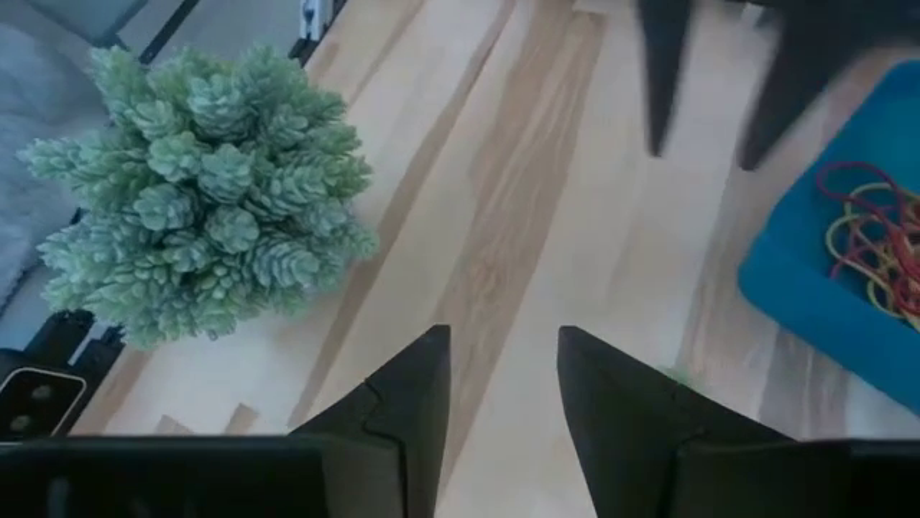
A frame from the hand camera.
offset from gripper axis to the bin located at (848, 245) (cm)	right: 19.6, down: 2.3
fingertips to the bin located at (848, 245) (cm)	24.2
